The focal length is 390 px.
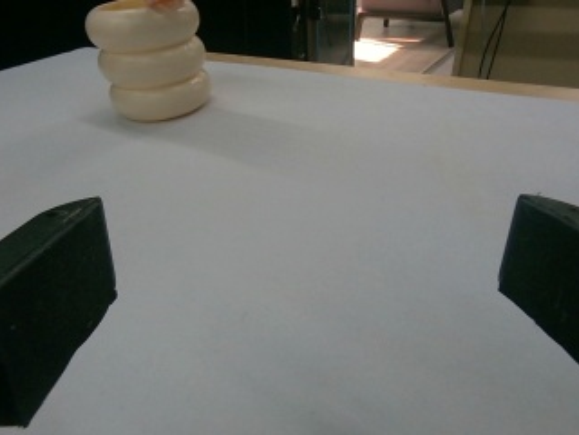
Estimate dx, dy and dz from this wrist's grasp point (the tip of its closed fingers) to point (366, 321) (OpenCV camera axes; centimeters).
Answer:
(2.8, 3.8, 5.8)

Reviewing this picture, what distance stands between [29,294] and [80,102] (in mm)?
457

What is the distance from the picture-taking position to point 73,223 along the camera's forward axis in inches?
2.94

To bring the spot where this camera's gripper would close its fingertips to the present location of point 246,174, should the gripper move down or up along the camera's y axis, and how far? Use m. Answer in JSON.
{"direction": "up", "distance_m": 0.037}

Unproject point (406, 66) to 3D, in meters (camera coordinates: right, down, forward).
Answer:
(0.815, -1.057, 2.767)

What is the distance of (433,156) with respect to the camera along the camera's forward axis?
28.1cm

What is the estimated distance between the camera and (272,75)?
1.569 feet

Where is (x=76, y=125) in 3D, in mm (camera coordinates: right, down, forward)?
(-214, -92, 388)

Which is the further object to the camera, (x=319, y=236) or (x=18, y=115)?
(x=18, y=115)

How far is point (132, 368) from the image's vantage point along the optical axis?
0.527ft

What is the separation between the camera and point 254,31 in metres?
1.463

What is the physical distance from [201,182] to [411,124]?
17.9 cm

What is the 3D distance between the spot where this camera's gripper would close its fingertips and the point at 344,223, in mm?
118

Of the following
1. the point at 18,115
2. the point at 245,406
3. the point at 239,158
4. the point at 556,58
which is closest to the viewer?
the point at 245,406

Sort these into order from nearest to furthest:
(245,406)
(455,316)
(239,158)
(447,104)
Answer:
(245,406), (455,316), (239,158), (447,104)

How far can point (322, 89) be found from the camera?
0.421 meters

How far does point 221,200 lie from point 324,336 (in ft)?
0.415

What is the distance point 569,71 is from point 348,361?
54.39 inches

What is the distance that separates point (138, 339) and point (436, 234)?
15.8 centimetres

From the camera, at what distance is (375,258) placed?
202mm

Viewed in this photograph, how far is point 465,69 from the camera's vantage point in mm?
1427

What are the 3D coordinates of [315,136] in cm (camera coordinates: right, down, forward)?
(2.1, -6.7, 32.6)

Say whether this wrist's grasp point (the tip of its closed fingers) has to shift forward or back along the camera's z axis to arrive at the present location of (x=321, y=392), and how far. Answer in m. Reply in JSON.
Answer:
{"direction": "forward", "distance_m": 0.033}

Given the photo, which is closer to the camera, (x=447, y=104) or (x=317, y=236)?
(x=317, y=236)

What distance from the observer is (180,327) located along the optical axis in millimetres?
177

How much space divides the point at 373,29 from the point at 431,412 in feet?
13.581

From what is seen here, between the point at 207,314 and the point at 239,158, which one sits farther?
the point at 239,158
